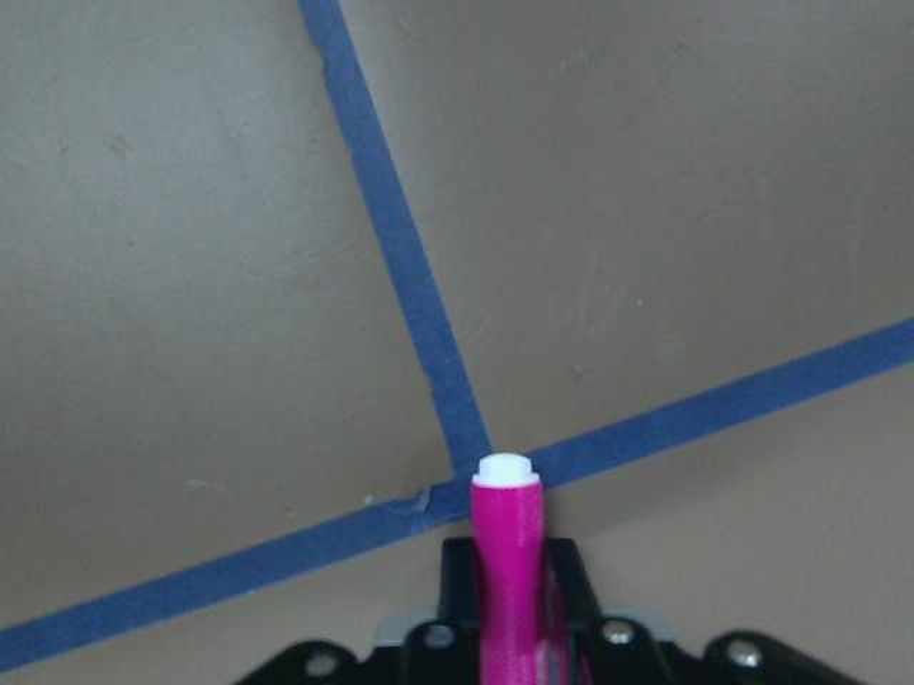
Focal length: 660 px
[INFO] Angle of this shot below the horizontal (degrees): 85 deg
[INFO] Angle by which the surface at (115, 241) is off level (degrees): 0 deg
